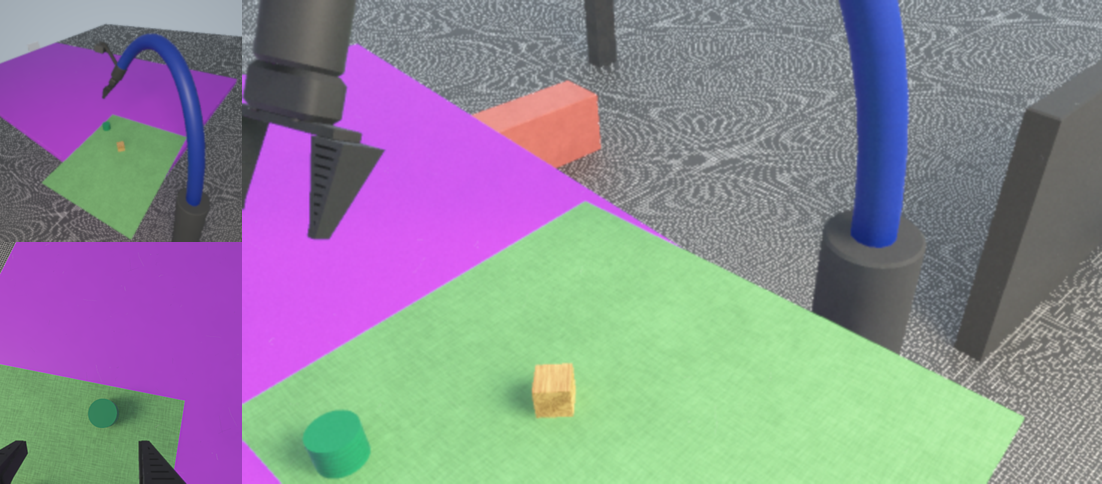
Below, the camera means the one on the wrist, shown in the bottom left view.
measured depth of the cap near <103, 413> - 11.5 inches.
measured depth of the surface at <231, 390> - 12.2 inches.
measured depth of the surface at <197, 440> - 11.9 inches.
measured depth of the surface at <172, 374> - 12.7 inches.
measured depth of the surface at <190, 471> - 11.6 inches.
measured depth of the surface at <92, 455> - 12.2 inches.
